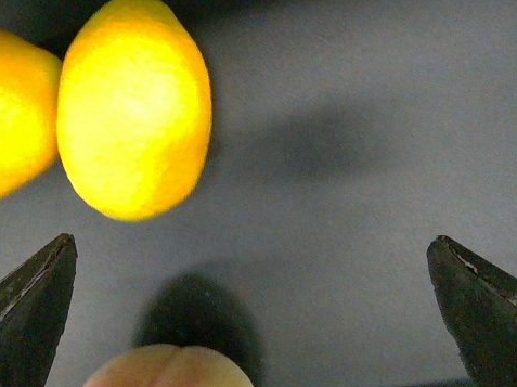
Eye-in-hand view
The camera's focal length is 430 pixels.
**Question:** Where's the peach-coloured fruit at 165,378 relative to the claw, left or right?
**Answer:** Going by the photo, left.

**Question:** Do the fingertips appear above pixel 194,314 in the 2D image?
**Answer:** Yes.

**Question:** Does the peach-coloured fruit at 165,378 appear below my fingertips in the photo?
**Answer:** Yes.

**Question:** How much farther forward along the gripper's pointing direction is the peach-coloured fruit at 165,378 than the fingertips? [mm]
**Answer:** It's 22 mm.

